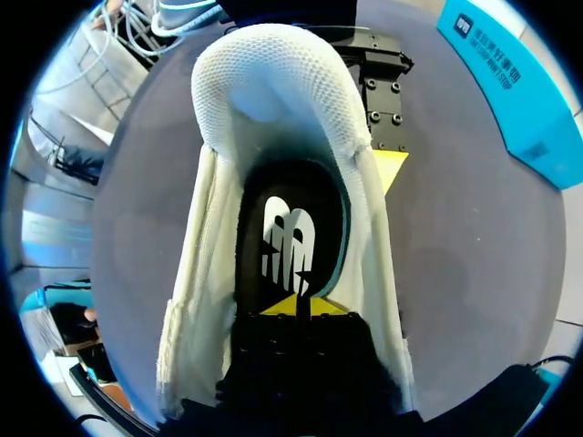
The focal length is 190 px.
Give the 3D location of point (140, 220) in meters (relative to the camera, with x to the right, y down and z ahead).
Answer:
(-0.186, -0.004, 0.160)

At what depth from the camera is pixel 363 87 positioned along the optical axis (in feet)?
0.269

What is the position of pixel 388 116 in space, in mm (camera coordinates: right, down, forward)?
(44, -56, 81)

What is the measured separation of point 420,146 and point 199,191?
17.4cm

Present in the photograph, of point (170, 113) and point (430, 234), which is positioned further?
point (170, 113)

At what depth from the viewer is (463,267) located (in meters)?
0.124

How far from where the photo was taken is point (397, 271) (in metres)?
0.131

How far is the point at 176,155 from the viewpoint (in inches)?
6.45

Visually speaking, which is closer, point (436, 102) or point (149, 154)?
point (436, 102)

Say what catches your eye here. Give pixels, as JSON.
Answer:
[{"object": "insole", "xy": [287, 237]}]

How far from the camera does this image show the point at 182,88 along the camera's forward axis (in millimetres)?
181

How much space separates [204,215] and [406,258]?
0.449ft

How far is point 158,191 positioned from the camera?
6.34 inches

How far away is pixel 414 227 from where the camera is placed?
0.437 feet

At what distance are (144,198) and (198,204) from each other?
0.178 meters

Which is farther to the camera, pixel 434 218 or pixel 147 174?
pixel 147 174

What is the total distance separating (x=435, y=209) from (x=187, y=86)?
335mm

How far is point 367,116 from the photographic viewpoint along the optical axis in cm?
8.3
